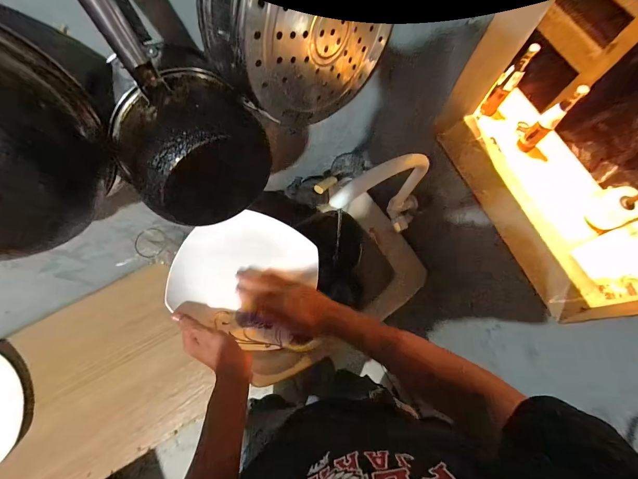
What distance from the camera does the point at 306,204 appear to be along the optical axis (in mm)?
842

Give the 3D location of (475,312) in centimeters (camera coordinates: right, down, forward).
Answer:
(36.0, 16.7, 68.9)

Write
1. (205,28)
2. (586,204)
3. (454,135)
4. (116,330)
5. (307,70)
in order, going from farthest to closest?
1. (586,204)
2. (116,330)
3. (454,135)
4. (307,70)
5. (205,28)

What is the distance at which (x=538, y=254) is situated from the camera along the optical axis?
0.514 meters

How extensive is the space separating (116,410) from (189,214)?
0.576m

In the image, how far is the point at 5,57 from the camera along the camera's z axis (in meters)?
0.258

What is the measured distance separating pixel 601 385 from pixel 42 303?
105.4 centimetres

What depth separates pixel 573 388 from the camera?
1.645 ft

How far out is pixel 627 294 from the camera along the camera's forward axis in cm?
63.9

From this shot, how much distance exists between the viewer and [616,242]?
986 millimetres

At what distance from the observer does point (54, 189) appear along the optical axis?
0.321m

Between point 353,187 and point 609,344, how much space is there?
42.9cm

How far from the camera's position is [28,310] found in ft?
2.117

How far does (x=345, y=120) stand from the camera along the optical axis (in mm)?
708

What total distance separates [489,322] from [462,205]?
0.859ft

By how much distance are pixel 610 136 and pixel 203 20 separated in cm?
243.3

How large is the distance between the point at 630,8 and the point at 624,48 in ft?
0.675

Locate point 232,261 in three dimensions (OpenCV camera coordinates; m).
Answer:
(-0.167, 0.042, 0.582)

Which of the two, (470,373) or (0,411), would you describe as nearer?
(470,373)

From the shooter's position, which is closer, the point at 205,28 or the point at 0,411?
the point at 205,28

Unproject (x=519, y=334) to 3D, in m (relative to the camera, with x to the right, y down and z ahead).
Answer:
(0.399, 0.189, 0.596)

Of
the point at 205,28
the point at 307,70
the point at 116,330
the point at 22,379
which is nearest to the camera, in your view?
the point at 205,28

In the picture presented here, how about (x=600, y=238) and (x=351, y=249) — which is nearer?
(x=351, y=249)
